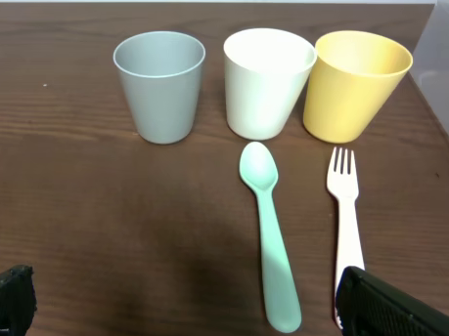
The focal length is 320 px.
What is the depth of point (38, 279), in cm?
22.4
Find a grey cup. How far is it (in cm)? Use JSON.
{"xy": [157, 57], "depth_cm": 30.1}
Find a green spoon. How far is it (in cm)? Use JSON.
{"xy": [258, 167], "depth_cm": 28.1}
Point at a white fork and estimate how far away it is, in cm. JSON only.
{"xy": [342, 189], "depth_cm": 26.9}
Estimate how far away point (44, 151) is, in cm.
30.9
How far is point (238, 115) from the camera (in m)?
0.296
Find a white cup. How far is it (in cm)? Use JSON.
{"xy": [269, 54], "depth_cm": 30.4}
